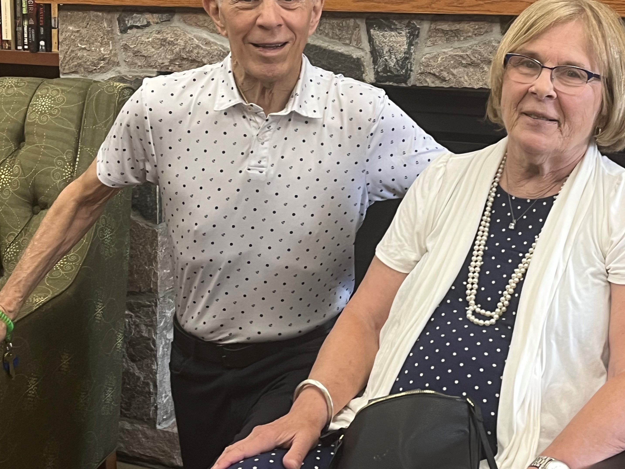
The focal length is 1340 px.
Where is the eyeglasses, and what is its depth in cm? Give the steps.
Position in the image: (557, 73)
Edges: (505, 64), (601, 79)
Size in pixels = sqrt((601 - 505)^2 + (79 - 64)^2) = 97 px
Actual size: about 14.0 cm
Depth = focal length * actual size / size in pixels = 1340 * 14.0 / 97 = 193.4 cm
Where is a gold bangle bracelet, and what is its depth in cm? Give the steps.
Position in the image: (324, 394)
Edges: (303, 381), (333, 412)
Size in pixels = sqrt((333 - 303)^2 + (412 - 381)^2) = 43 px
Actual size: about 6.3 cm
Depth = focal length * actual size / size in pixels = 1340 * 6.3 / 43 = 196.3 cm
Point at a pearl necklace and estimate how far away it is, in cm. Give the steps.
Position in the image: (479, 263)
Edges: (486, 326), (505, 154)
Size in pixels = sqrt((505 - 486)^2 + (326 - 154)^2) = 173 px
Actual size: about 25.2 cm
Depth = focal length * actual size / size in pixels = 1340 * 25.2 / 173 = 195.2 cm
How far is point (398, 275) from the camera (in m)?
2.034
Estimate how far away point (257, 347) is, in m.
2.186
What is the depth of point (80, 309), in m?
2.397
